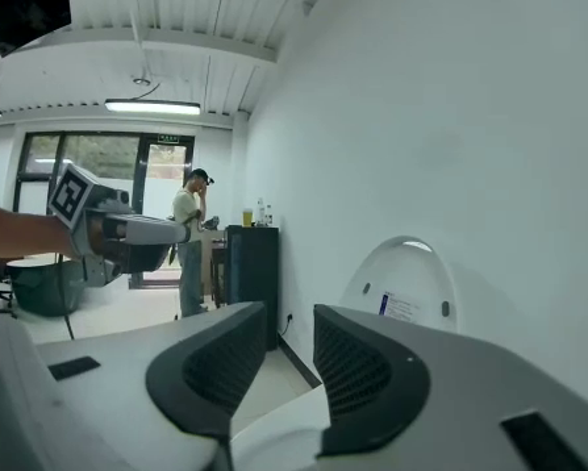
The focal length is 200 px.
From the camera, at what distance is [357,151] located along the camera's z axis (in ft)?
2.66

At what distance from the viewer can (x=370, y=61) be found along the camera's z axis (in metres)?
0.65

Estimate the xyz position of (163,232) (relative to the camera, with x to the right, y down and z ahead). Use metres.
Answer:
(-0.166, -0.001, 0.226)

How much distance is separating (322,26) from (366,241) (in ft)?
4.72

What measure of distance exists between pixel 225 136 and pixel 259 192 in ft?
5.56

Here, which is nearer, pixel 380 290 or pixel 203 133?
pixel 380 290

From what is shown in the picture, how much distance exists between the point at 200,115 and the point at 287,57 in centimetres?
201.5

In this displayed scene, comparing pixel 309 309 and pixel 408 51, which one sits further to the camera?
pixel 309 309

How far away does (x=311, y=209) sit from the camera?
3.897 ft

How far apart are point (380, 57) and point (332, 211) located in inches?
29.70

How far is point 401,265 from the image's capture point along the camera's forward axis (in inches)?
22.68

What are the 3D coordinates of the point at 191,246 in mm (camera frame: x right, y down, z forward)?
(-1044, 132, 1900)

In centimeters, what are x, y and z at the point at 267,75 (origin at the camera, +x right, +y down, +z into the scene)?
(-30.9, -188.7, 189.2)

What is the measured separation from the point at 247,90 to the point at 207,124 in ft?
3.19

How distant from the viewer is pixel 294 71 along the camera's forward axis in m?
1.31

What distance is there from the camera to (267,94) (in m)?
1.93

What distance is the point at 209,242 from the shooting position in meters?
2.76

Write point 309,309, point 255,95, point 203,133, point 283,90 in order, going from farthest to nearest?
point 203,133 → point 255,95 → point 283,90 → point 309,309

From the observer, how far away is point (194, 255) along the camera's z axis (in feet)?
6.30

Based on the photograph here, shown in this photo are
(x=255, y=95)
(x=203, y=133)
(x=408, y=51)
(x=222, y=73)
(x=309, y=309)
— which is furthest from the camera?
(x=203, y=133)

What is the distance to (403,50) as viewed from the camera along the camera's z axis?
50.0 centimetres

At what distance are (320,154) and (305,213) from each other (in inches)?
14.85

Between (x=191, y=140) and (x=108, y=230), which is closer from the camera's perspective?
(x=108, y=230)
